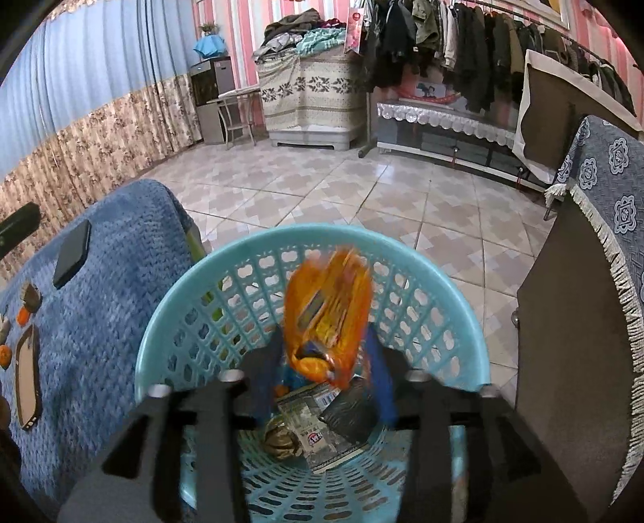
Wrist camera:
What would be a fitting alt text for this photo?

A gripper holds a blurry orange packet over a basket in a room with a tiled floor and a rack of clothes.

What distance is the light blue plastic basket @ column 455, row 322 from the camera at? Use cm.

16.3 centimetres.

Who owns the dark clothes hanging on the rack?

The photo doesn't show who owns those clothes, so I can't tell.

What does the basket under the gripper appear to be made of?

Perforated plastic

